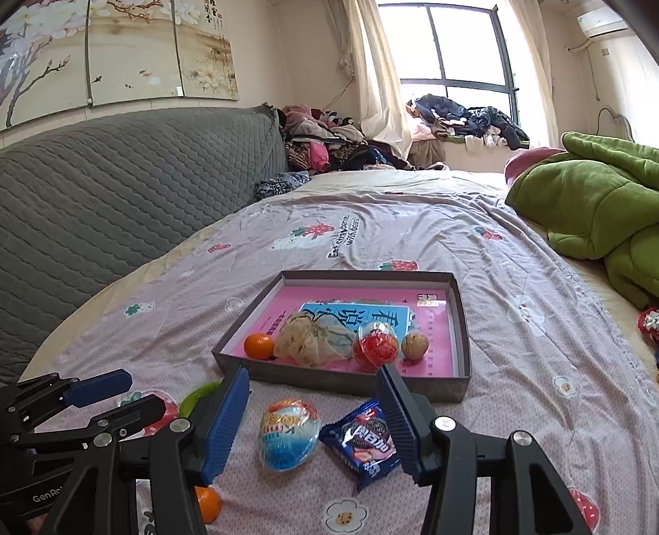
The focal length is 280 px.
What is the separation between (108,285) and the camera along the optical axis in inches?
24.78

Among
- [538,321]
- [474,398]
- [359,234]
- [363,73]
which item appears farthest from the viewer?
[363,73]

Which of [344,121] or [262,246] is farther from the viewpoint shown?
[344,121]

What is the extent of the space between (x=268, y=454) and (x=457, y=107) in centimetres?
339.1

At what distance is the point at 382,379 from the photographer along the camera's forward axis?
10.3 cm

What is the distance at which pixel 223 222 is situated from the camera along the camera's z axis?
98.7 cm

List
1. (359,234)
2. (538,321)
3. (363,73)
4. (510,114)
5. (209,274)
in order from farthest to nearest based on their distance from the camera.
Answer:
(510,114) > (363,73) > (359,234) > (209,274) > (538,321)

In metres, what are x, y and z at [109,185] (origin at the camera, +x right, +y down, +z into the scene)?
(-0.686, -0.287, 0.649)

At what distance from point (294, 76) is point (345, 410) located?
3.060 metres

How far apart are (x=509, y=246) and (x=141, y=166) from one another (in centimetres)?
112.6

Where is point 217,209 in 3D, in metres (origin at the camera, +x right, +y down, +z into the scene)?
(-0.490, -0.266, 1.149)

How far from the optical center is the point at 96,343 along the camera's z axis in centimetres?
37.4

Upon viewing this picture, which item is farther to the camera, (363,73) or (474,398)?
(363,73)

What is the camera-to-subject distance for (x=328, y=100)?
95.15 inches

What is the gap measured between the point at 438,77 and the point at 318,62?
145.1cm

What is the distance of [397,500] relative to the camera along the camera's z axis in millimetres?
154

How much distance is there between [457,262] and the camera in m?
0.499

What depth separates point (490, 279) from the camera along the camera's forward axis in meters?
0.431

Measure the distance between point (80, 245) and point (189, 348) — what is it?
0.561 metres

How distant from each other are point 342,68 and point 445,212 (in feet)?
7.776

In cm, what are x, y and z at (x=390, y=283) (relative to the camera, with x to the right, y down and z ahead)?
(9.9, 2.6, 44.7)

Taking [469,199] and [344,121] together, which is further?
[344,121]

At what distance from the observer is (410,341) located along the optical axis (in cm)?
28.9
